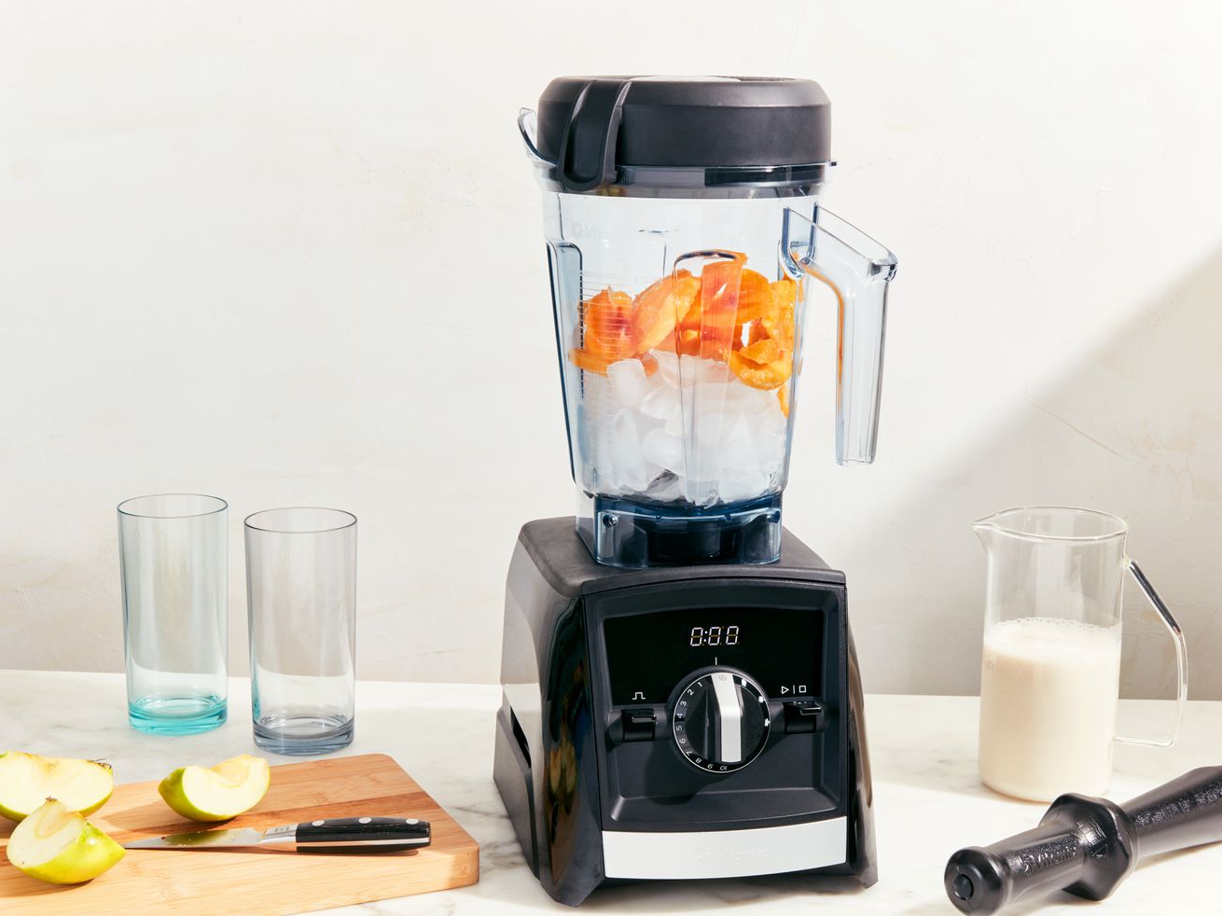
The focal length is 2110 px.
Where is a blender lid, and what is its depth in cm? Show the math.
Pixel: (679, 123)
Opposite edges: (536, 129), (827, 120)
Span in pixels = sqrt((827 - 536)^2 + (129 - 120)^2) = 291 px
True span ≈ 15.0 cm
Depth = focal length * true span / span in pixels = 2110 * 15.0 / 291 = 108.8 cm
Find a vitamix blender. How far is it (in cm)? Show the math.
Pixel: (685, 496)
Opposite edges: (679, 877), (696, 83)
Span in pixels = sqrt((696 - 679)^2 + (877 - 83)^2) = 794 px
True span ≈ 42.5 cm
Depth = focal length * true span / span in pixels = 2110 * 42.5 / 794 = 112.9 cm
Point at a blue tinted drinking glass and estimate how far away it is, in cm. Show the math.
Pixel: (173, 610)
Opposite edges: (170, 495), (175, 733)
Span in pixels = sqrt((175 - 170)^2 + (733 - 495)^2) = 238 px
True span ≈ 15.3 cm
Depth = focal length * true span / span in pixels = 2110 * 15.3 / 238 = 135.6 cm
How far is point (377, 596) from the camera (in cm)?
147.9
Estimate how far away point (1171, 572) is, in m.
1.47
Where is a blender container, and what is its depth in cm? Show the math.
Pixel: (695, 304)
Opposite edges: (687, 81), (707, 560)
Span in pixels = sqrt((707 - 687)^2 + (560 - 81)^2) = 479 px
True span ≈ 26.0 cm
Depth = focal length * true span / span in pixels = 2110 * 26.0 / 479 = 114.5 cm
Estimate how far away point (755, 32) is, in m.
1.39
